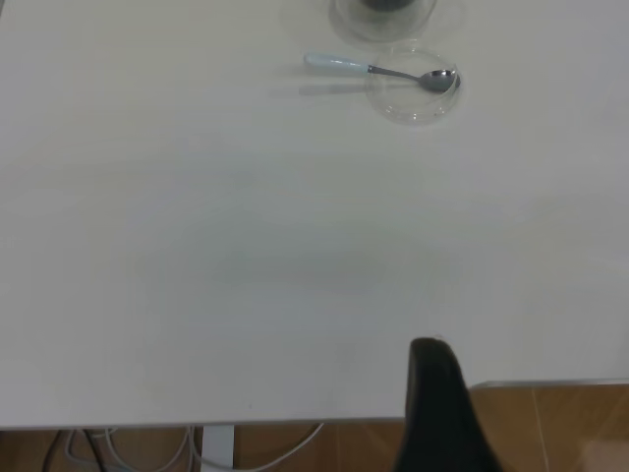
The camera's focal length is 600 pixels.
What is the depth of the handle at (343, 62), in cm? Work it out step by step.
True span ≈ 6.3 cm
Opposite edges: (303, 57), (368, 66)
Span in pixels = sqrt((368 - 303)^2 + (66 - 57)^2) = 66 px
Distance = focal length * true span / span in pixels = 600 * 6.3 / 66 = 57.3 cm
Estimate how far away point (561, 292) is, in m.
0.496
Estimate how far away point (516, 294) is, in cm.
49.6
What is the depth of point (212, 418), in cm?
45.8
